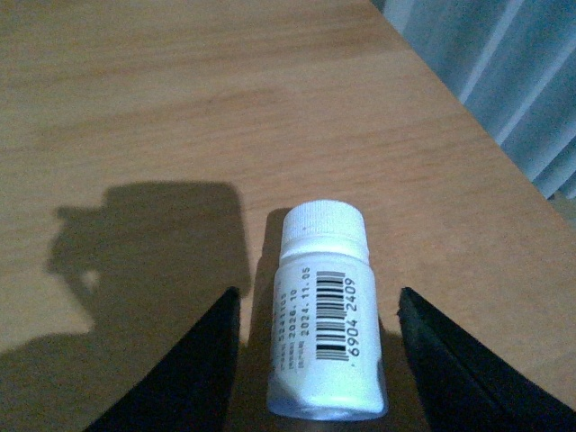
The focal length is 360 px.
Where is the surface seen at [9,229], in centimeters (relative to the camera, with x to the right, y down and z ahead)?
(-10.0, 0.3, 12.8)

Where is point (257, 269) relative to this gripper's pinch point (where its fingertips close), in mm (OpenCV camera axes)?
(-19, -5, 26)

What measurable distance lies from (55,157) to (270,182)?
3.58 inches

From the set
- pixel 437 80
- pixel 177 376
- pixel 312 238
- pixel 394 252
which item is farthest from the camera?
pixel 437 80

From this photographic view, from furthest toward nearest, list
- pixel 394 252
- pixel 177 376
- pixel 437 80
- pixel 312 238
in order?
pixel 437 80, pixel 394 252, pixel 312 238, pixel 177 376

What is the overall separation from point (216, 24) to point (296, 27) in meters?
0.05

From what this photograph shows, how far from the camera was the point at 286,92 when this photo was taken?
18.3 centimetres

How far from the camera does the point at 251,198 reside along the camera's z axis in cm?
14.3

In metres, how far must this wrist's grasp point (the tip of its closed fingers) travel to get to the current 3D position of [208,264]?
0.04

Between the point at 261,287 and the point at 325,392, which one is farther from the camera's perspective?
the point at 261,287

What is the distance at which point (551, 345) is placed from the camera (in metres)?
0.12

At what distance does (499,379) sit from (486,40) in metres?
0.47

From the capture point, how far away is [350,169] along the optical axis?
0.15 meters

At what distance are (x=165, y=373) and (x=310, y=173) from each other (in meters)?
0.10

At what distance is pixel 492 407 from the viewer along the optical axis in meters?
0.06

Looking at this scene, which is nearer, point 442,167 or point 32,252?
point 32,252

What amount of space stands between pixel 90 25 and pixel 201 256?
172 millimetres

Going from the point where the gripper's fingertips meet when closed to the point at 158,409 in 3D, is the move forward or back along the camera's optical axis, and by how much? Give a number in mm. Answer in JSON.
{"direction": "back", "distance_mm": 40}

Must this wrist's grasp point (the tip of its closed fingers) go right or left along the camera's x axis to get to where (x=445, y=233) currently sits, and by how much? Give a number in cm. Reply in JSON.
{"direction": "right", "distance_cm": 5.2}

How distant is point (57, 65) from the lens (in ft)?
0.60

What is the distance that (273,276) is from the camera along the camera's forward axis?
0.411ft

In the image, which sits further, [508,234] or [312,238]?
[508,234]

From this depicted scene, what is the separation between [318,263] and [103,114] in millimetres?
131

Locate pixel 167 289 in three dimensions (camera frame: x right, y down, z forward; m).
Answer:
(-0.041, 0.023, 0.121)

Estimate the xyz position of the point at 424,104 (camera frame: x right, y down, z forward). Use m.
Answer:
(0.070, -0.059, 0.184)

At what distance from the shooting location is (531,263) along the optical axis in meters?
0.13

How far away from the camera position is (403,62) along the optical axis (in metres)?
0.20
